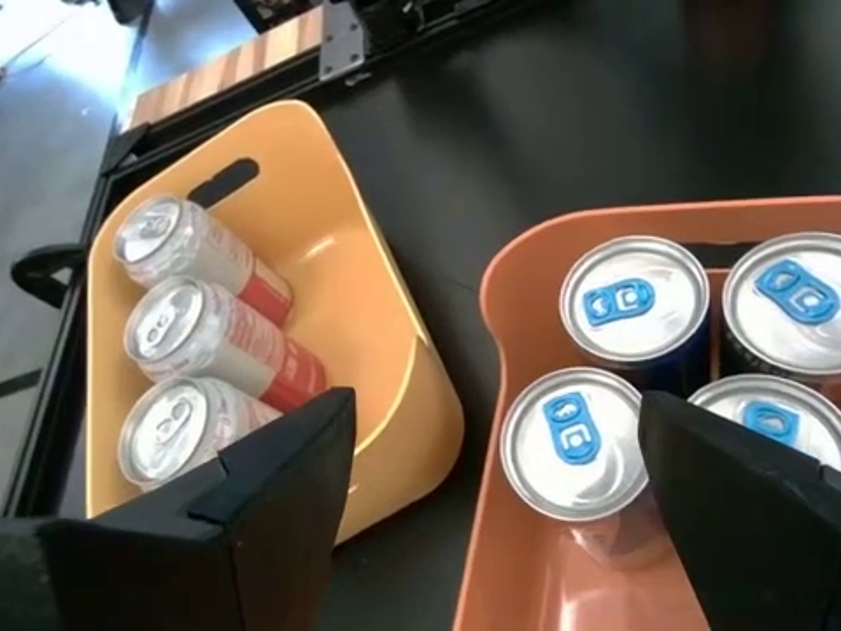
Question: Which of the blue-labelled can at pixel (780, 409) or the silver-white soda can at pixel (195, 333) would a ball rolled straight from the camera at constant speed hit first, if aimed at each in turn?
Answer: the blue-labelled can

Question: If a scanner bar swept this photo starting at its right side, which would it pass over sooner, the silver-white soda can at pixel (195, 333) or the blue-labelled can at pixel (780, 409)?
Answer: the blue-labelled can

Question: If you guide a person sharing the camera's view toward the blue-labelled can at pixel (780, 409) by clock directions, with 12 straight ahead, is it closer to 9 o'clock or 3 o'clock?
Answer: 3 o'clock

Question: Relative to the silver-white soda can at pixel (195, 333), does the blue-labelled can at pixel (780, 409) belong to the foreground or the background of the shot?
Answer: the foreground

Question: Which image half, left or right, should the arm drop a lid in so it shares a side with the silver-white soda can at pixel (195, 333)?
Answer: left

